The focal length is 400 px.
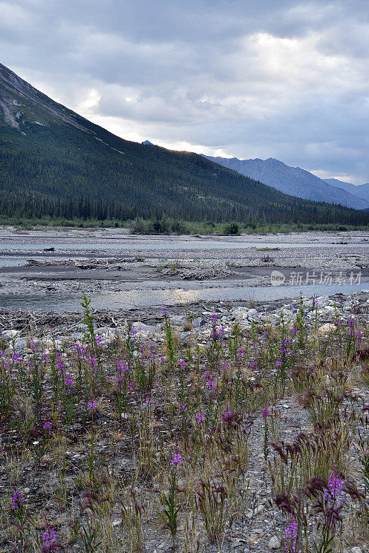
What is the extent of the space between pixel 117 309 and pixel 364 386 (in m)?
9.12

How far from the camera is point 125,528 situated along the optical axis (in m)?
3.06

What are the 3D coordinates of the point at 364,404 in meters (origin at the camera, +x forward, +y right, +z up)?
(4.58, 2.08, -1.48)

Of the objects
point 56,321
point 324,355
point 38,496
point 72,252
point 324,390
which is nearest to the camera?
point 38,496

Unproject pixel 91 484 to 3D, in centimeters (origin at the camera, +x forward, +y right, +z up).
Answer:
(359, -83, -187)

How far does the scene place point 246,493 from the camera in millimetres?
3433

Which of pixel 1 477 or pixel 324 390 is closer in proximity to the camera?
pixel 1 477

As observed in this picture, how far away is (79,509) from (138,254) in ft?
94.0

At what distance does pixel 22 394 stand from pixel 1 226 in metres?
77.6

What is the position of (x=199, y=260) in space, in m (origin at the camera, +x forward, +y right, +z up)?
(27.82, 1.04, 1.08)

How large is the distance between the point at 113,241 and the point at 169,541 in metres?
46.3

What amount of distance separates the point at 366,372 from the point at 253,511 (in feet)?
11.8

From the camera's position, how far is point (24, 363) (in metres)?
7.61

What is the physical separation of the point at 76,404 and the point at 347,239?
61853 millimetres

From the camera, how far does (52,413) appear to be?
5133mm

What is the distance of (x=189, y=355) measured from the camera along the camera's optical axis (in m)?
5.54

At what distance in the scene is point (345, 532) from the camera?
9.19ft

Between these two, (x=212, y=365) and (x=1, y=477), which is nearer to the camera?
(x=1, y=477)

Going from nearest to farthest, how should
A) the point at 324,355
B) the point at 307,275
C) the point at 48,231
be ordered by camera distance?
the point at 324,355, the point at 307,275, the point at 48,231

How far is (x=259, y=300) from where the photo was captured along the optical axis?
1540cm

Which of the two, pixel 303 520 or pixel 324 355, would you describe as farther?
pixel 324 355

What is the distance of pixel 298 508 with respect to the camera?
8.03 ft

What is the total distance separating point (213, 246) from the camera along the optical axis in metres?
44.2
